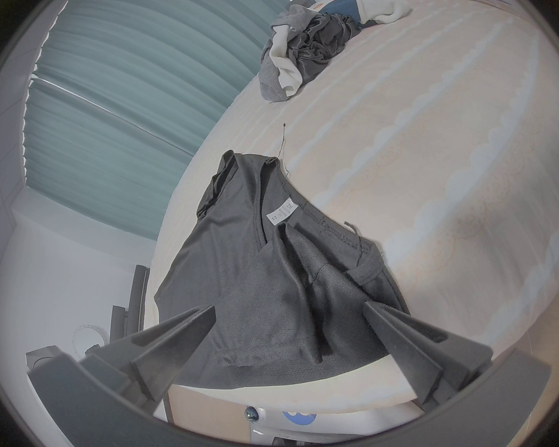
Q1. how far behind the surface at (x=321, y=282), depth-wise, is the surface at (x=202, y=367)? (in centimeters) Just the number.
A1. 6.2

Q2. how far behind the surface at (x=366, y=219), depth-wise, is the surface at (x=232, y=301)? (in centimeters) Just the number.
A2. 5.4

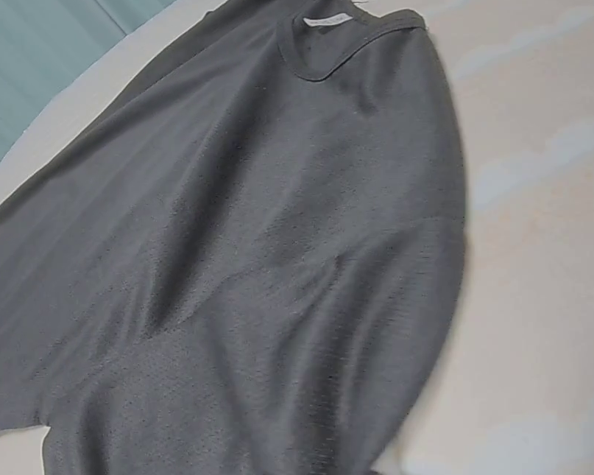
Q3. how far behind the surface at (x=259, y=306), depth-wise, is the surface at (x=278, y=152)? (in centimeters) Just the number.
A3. 6.0

